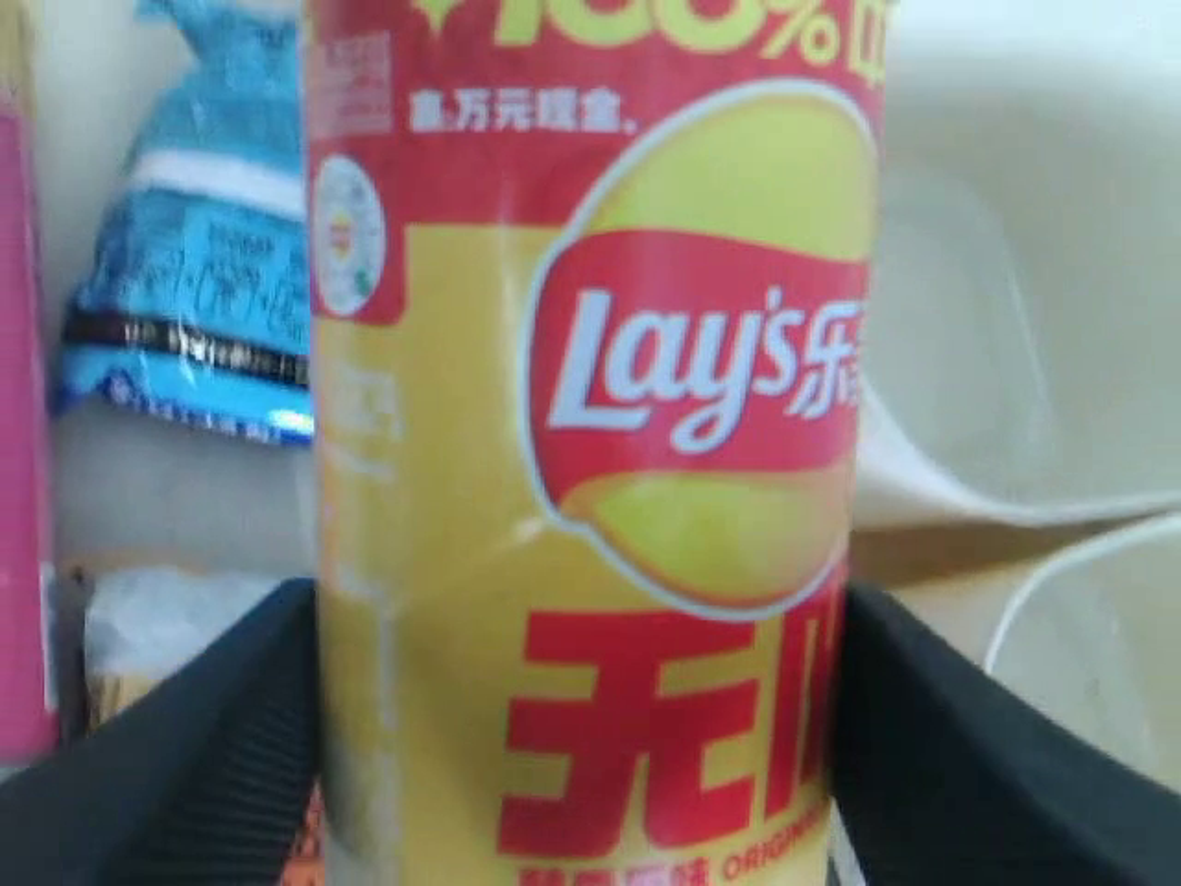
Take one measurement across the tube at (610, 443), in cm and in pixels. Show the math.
Real size ≈ 5.4 cm
Edges: (318, 443), (855, 443)
Size in the image = 855 - 318 = 537 px
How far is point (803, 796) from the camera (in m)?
0.096
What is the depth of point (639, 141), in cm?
7.3
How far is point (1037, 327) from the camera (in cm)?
44.0
